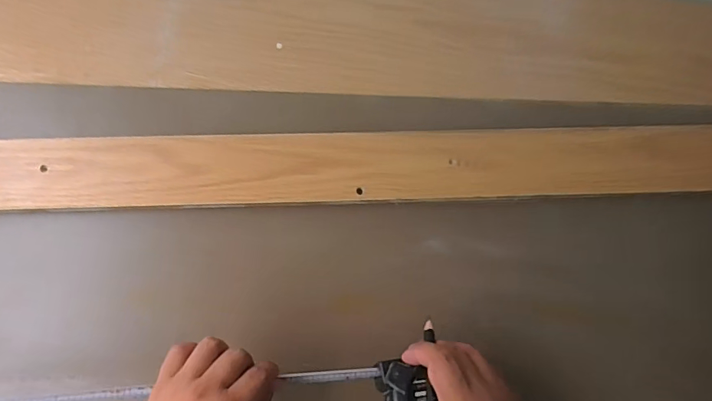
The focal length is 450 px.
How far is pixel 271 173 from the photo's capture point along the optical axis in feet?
1.529

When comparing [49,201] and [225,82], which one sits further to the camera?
[225,82]

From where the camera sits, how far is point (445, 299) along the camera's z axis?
49.5 centimetres

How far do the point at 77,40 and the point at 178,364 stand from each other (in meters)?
0.386

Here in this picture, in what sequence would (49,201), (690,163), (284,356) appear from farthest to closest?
(690,163), (284,356), (49,201)

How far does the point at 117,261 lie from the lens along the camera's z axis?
470 millimetres

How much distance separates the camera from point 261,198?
1.535 ft

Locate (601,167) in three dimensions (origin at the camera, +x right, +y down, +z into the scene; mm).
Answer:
(266, -34, 531)

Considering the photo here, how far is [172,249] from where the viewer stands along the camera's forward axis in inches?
19.00

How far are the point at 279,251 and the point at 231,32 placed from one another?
0.253m

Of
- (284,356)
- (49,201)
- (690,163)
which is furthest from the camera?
(690,163)

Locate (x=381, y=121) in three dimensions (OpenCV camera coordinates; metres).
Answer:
(0.028, -0.091, 0.546)

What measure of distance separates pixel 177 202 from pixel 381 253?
9.04 inches

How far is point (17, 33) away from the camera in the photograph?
48.3cm

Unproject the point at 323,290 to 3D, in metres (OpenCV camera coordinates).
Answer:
(-0.039, 0.104, 0.515)

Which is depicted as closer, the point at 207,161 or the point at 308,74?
the point at 207,161

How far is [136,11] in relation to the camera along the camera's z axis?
0.507 m

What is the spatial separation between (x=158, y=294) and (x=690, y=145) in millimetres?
614

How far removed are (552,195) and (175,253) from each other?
1.369 ft

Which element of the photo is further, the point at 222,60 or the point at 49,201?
the point at 222,60

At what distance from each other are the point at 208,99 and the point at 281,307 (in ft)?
0.818

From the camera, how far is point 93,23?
499 mm

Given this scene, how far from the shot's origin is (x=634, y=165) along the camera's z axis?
1.778 ft
